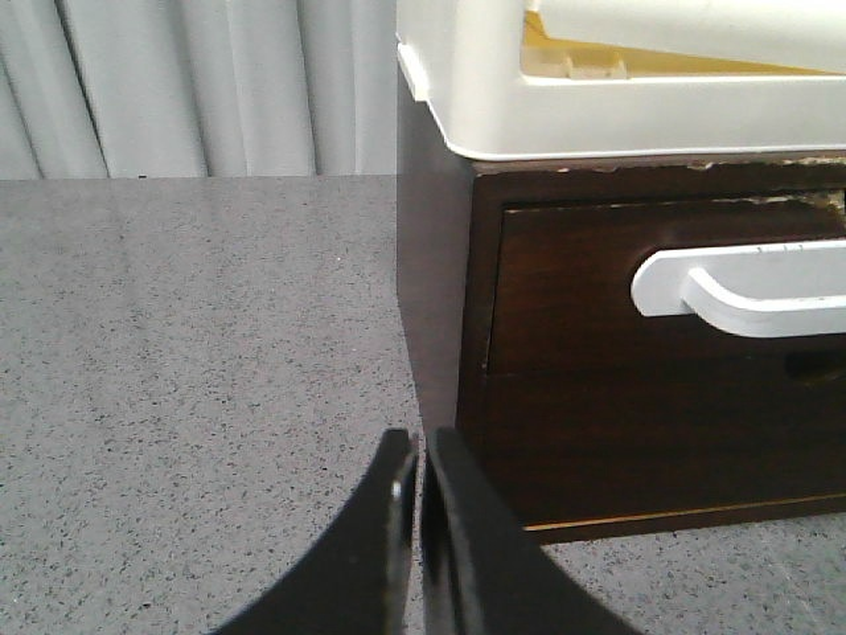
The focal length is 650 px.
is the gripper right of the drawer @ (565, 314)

no

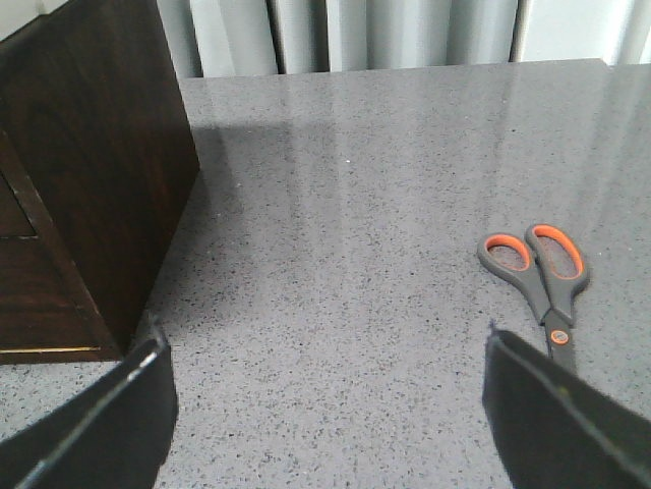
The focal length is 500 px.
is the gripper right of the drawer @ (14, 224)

yes

